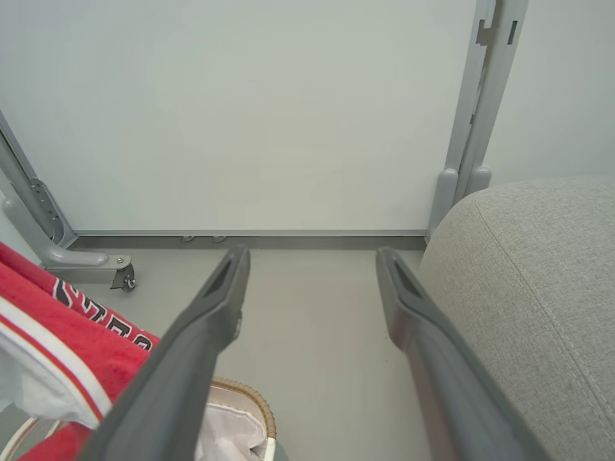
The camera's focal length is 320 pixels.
(1) How far off is the lifted clothing at <26, 308> from whoever took this picture? Use millimeters. Number only.
Solution: 188
(2) How far off is the grey seat at <596, 274> from whoever took this picture? Use millimeters. Number only.
Solution: 256
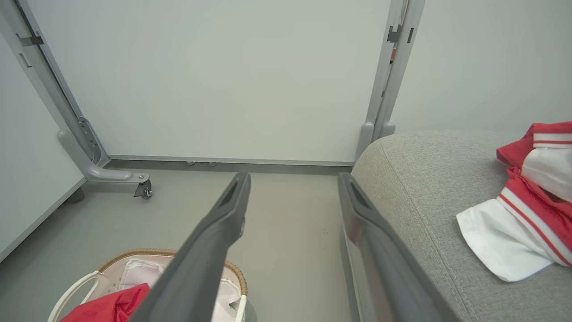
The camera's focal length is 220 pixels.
(3) How far off is the wall posts at <396, 67> from whoever took this picture? Use millimeters. Number only.
Solution: 596
(4) How far off is the spot at <403, 199> from whoever took this picture? Use millimeters. Number only.
Solution: 311
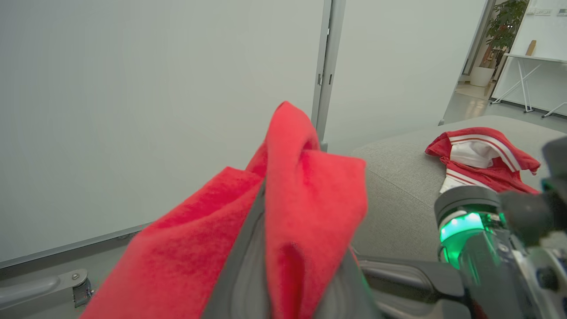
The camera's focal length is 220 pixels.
(5) How far off is the spot at <373, 106> from whoever took this picture? Use millimeters. Number only.
Solution: 932
(6) How far off is the grey seat at <398, 186> from whoever took this picture? Use millimeters. Number only.
Solution: 468
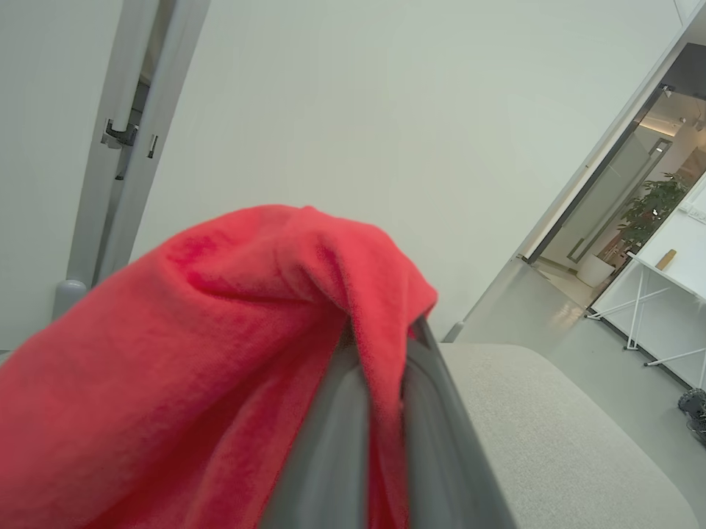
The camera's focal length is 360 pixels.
(7) How far off is the spot at <462, 130> from whoever took this picture? Use millimeters. Number only.
Solution: 720
(8) How far off is the spot at <557, 317> from whoever took this picture? Use millimeters. Number only.
Solution: 3035
